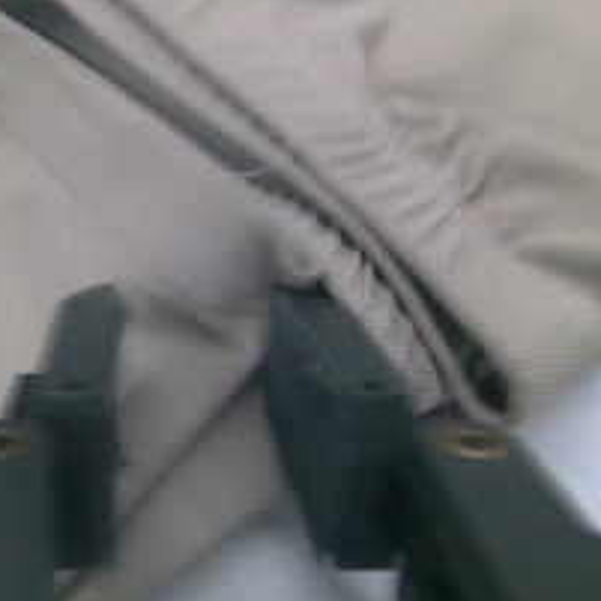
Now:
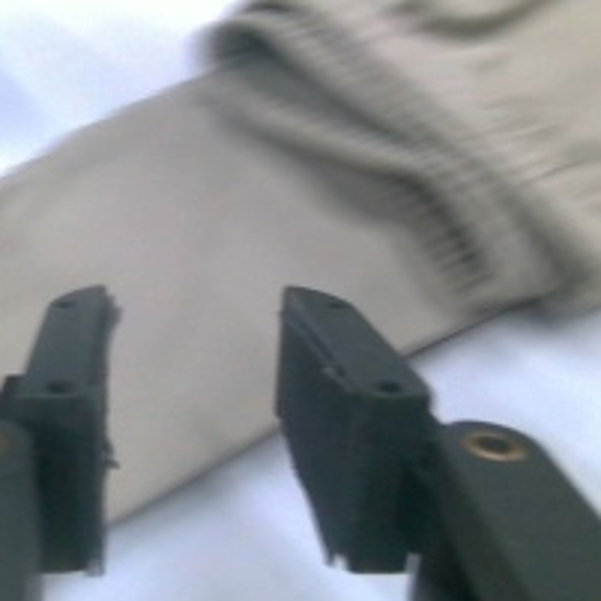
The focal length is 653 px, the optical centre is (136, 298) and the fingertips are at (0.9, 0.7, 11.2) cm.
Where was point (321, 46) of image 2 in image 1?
[130, 18]
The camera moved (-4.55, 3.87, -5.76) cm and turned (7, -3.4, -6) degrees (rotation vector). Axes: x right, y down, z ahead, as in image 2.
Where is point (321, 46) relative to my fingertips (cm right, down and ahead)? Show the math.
Match in image 1: (130, 18)
Lens distortion: small
Without the rotation = (130, 18) rotated by (-7, 3.4, 6) degrees = (192, 110)
Shift in x = 192 − 321 = -129 px
Pixels from centre = 192 − 136 = 56 px
Depth = (focal length × move right − pixels from centre × move ahead) ÷ shift = (653 × (-4.55) − 56 × (-5.76)) ÷ (-129) = (-2971.15 − (-322.56)) ÷ (-129) = -2648.59 ÷ (-129) = 20.5 cm
Right of the camera = (x − centre x) × depth ÷ focal length = (321 − 136) × 20.5 ÷ 653 = 5.8 cm
Down from the camera = (y − centre y) × depth ÷ focal length = (46 − 298) × 20.5 ÷ 653 = -7.9 cm
From the fingertips = (right, down, depth) − fingertips = (5.8, -7.9, 20.5) − (0.9, 0.7, 11.2) = (4.9, -8.6, 9.3) cm
If I closed now, would that point be between the fingertips? no
